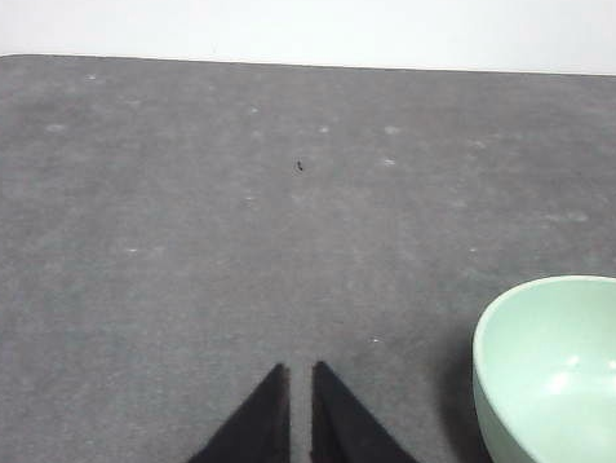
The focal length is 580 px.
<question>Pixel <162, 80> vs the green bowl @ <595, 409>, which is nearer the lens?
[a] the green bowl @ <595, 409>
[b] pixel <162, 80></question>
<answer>a</answer>
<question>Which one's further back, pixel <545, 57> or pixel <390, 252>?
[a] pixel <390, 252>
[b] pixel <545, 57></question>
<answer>b</answer>
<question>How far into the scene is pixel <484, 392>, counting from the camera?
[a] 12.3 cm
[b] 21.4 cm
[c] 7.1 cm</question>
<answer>b</answer>
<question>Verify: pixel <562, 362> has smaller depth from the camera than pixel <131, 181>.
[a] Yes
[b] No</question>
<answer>a</answer>
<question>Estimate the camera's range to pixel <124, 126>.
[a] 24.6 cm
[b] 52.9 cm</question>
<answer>b</answer>
